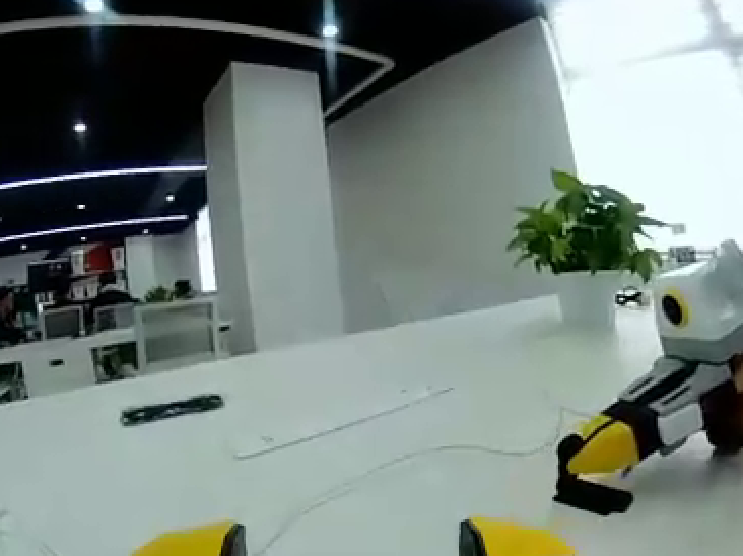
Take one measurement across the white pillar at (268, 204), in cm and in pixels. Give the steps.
Physical span ≈ 81.9 cm
Edges: (212, 210), (329, 199)
Span in the image = sqrt((329 - 212)^2 + (210 - 199)^2) = 118 px
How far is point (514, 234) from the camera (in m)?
2.472
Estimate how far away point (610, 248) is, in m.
0.762
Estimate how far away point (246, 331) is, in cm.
269.1
